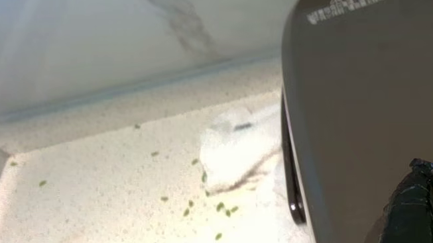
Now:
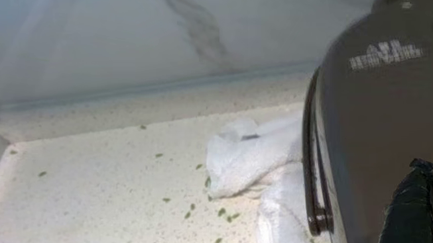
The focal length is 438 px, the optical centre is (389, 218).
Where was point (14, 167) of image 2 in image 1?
[16, 179]
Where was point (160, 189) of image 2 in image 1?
[157, 188]
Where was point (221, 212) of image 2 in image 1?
[220, 206]
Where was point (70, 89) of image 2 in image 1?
[60, 94]
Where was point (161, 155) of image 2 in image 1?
[157, 154]
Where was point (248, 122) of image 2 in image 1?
[241, 111]
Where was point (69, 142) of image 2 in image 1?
[66, 148]
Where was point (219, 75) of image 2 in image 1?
[207, 66]
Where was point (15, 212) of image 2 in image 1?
[19, 224]
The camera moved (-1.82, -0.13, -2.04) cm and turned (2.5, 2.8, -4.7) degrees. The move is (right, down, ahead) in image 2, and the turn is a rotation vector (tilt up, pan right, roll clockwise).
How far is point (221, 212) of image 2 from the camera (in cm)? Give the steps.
Same point in image 1: (220, 206)
Lens distortion: small
Corrected for the turn = (220, 206) rotated by (-2.5, -2.8, 4.7) degrees = (196, 210)
Parallax in x = 196 - 221 = -25 px
Pixels from centre = 196 - 389 = -193 px
Depth = (focal length · move right - pixels from centre · move ahead) / parallax = (438 · (-1.82) - (-193) · (-2.04)) / (-25) = (-797.16 - 393.72) / (-25) = -1190.88 / (-25) = 47.6 cm
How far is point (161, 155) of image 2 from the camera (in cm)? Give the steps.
Same point in image 1: (157, 154)
Lens distortion: small
Corrected for the turn = (157, 154) rotated by (-2.5, -2.8, 4.7) degrees = (136, 152)
Parallax in x = 136 - 161 = -25 px
Pixels from centre = 136 - 389 = -253 px
Depth = (focal length · move right - pixels from centre · move ahead) / parallax = (438 · (-1.82) - (-253) · (-2.04)) / (-25) = (-797.16 - 516.12) / (-25) = -1313.28 / (-25) = 52.5 cm
